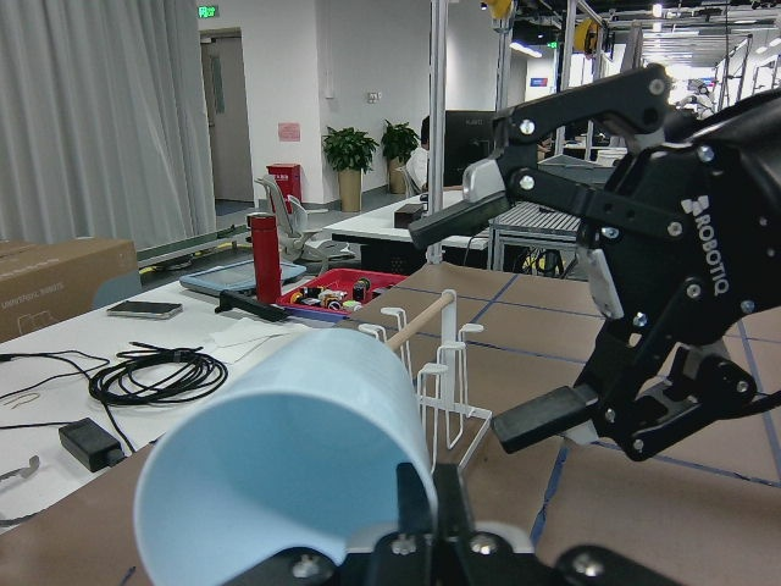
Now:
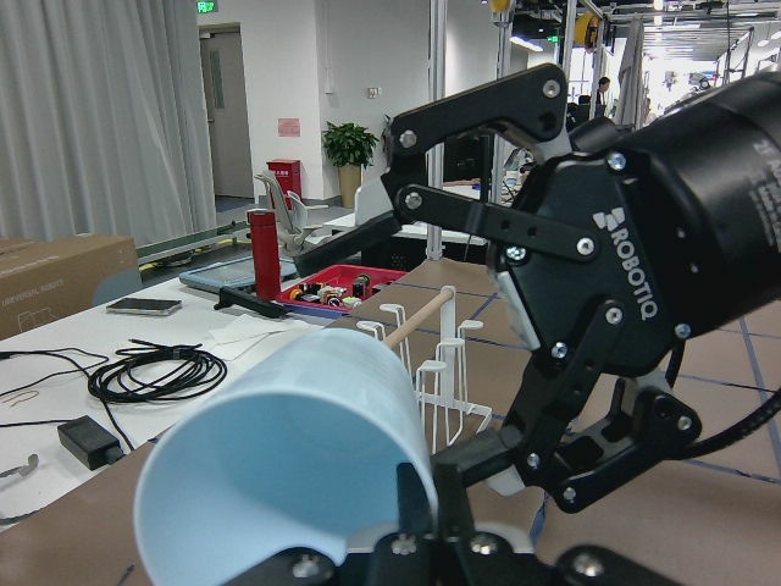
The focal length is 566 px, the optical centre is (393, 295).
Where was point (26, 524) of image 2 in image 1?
[27, 525]
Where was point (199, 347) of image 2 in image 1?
[200, 350]
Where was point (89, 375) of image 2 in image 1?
[90, 377]
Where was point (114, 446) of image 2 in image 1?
[115, 448]
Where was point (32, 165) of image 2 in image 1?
[33, 168]
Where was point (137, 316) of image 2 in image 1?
[137, 319]
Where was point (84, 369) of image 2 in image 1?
[85, 371]
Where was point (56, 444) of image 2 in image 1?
[57, 446]
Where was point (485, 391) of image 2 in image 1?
[484, 394]
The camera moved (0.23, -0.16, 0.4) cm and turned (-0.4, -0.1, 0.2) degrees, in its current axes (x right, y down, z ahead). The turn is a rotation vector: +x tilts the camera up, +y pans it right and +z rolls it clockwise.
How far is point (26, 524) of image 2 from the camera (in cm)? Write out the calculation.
Same point in image 1: (27, 525)
Lens distortion: small
With the camera's turn undone = (27, 525) rotated by (0.4, 0.1, -0.2) degrees = (30, 521)
Shift in x = 30 - 26 = 4 px, too small to triangulate
Depth ~ 57.1 cm
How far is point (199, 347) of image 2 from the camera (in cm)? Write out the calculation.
Same point in image 1: (200, 350)
Lens distortion: small
With the camera's turn undone = (200, 350) rotated by (0.4, 0.1, -0.2) degrees = (201, 347)
Shift in x = 201 - 199 = 2 px, too small to triangulate
Depth ~ 115.7 cm
